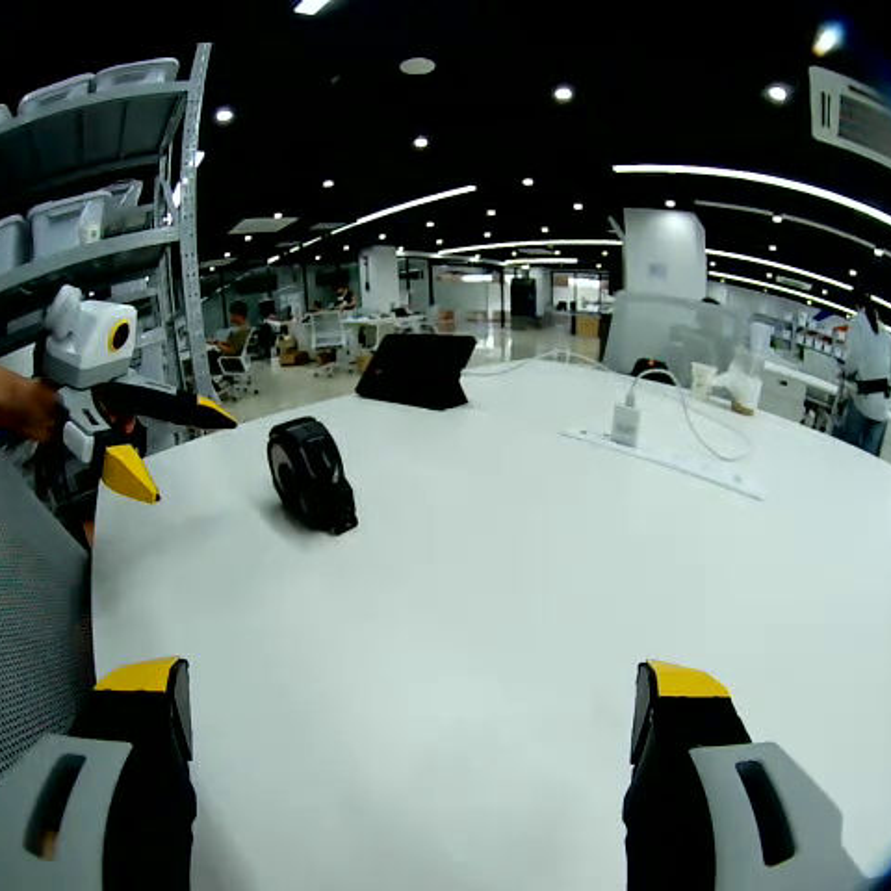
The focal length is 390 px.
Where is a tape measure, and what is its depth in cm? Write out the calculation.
Pixel: (312, 474)
Opposite edges: (291, 420), (326, 529)
Span in pixels = √((326 - 291)² + (529 - 420)²) = 114 px
Real span ≈ 9.9 cm
Depth = focal length · real span / span in pixels = 390 · 9.9 / 114 = 33.9 cm
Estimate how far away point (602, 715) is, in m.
0.154
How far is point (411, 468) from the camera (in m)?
0.434
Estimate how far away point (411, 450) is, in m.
0.488
